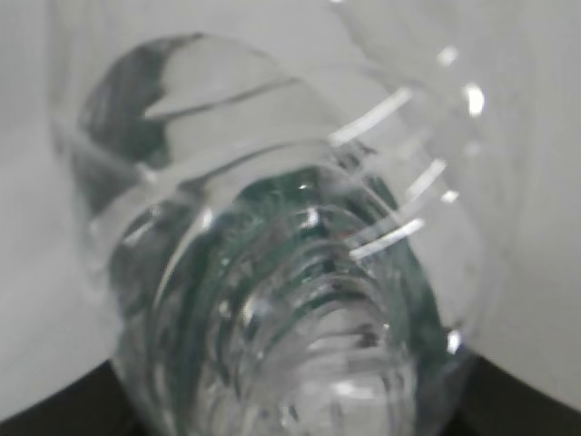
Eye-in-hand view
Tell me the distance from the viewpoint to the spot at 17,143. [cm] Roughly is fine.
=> 26 centimeters
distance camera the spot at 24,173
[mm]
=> 253 millimeters
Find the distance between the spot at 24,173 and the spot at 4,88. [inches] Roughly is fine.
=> 2 inches
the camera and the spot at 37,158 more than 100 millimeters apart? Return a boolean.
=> True
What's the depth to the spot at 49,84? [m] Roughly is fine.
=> 0.28 meters
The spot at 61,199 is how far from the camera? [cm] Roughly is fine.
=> 26 centimeters
